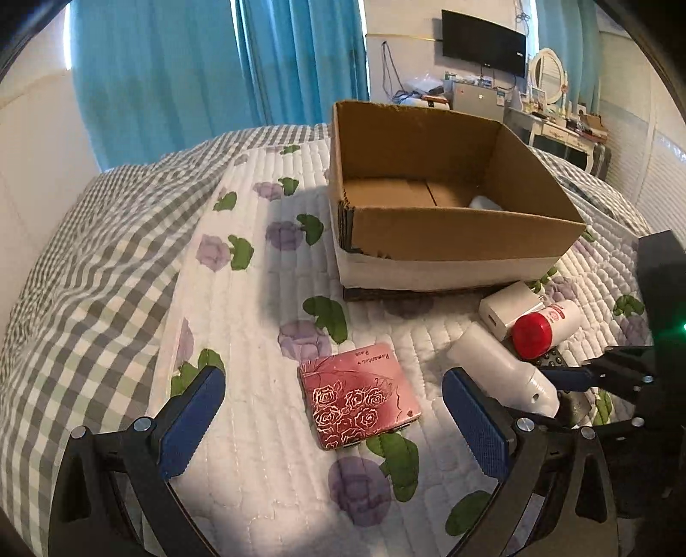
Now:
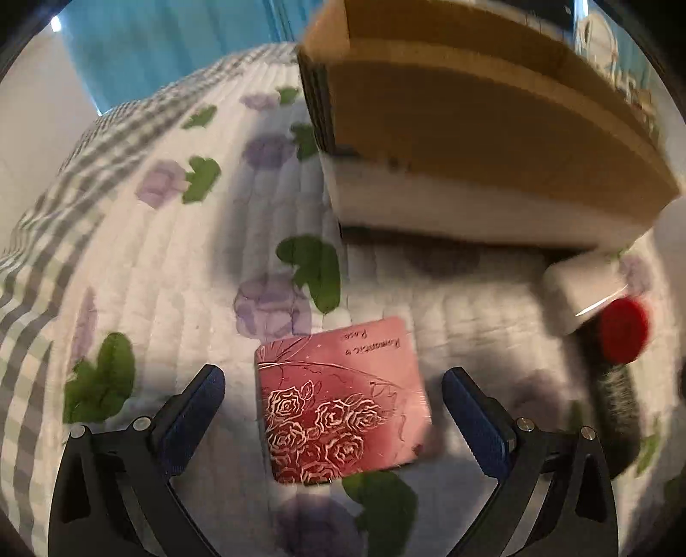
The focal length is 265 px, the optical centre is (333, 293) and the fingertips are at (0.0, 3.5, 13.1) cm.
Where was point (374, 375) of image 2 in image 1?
[377, 374]
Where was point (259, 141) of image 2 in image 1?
[276, 226]
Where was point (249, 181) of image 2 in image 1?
[277, 258]
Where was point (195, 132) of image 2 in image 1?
[225, 214]
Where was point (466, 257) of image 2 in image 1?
[425, 303]
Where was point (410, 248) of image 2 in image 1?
[387, 301]
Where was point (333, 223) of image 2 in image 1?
[338, 288]
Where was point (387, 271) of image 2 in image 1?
[374, 316]
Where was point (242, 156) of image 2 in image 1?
[266, 237]
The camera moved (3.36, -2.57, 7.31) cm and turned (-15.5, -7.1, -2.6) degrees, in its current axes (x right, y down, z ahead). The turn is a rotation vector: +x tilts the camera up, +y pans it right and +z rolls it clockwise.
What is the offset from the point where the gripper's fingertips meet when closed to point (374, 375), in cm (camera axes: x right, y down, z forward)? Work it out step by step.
Match in image 1: (377, 374)
Lens distortion: small
With the camera's turn undone = (377, 374) rotated by (15.5, 7.1, 2.6) degrees = (407, 304)
Parallax in y = 304 - 375 = -71 px
Pixels from centre = 304 - 293 = 11 px
Depth = (focal length × move down - pixels from centre × move ahead) / parallax = (265 × (-2.57) - 11 × 7.31) / (-71) = (-681.05 - 80.41) / (-71) = -761.46 / (-71) = 10.7 cm
Right of the camera ≈ 1.7 cm
Down from the camera ≈ 3.5 cm
Offset = (right, down, depth) - fingertips = (1.7, 3.5, 10.7) - (0.0, 3.5, 13.1) = (1.7, 0.0, -2.4) cm
Between the fingers? yes
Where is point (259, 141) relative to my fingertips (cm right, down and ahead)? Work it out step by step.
Match in image 1: (276, 226)
Lens distortion: too large to triangulate
Estimated depth ≈ 17.3 cm
Right of the camera ≈ -5.7 cm
Down from the camera ≈ -11.7 cm
Offset = (right, down, depth) - fingertips = (-5.7, -11.7, 17.3) - (0.0, 3.5, 13.1) = (-5.7, -15.2, 4.2) cm
Between the fingers? no
